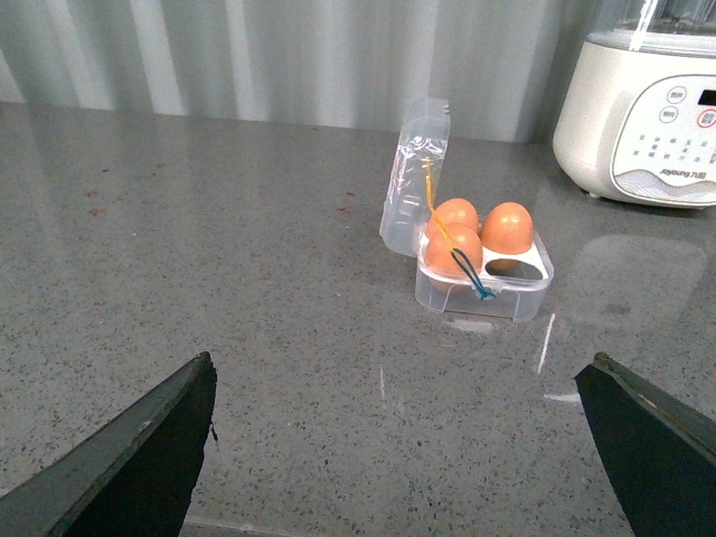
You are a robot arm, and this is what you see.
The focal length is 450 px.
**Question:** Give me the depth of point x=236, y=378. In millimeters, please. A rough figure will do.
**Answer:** I'd estimate 272 millimeters.

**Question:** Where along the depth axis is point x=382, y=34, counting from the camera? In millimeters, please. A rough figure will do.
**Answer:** About 690 millimeters from the camera.

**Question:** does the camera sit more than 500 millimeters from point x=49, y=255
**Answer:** No

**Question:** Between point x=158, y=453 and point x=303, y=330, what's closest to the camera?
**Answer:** Point x=158, y=453 is the nearer one.

